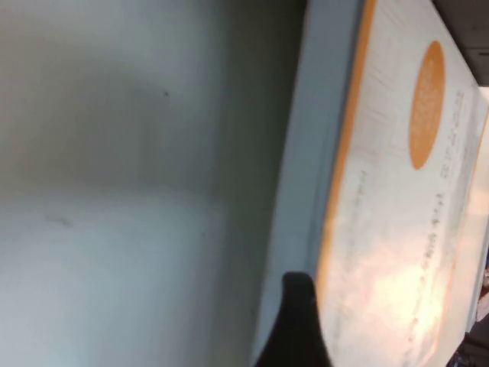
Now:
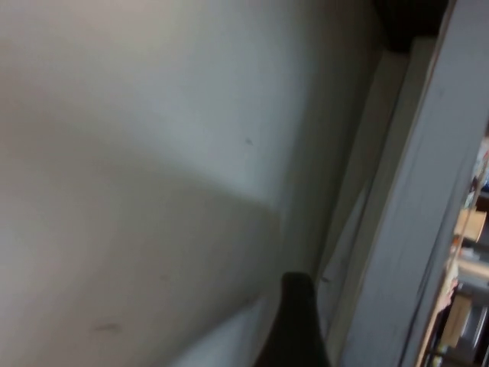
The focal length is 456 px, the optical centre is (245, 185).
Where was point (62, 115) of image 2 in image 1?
out of view
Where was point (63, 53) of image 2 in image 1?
out of view
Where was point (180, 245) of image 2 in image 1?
[117, 174]
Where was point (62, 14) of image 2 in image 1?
out of view
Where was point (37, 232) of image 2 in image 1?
out of view
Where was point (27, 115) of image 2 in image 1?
out of view
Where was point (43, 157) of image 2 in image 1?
out of view
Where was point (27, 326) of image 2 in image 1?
out of view
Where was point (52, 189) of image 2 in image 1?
out of view
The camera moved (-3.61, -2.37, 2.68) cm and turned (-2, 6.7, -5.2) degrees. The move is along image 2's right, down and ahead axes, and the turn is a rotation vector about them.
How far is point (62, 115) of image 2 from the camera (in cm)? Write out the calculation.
Same point in image 1: out of view, so can't triangulate
Depth ~ 6.4 cm
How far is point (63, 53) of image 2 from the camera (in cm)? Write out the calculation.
Same point in image 1: out of view, so can't triangulate
Depth ~ 6.2 cm
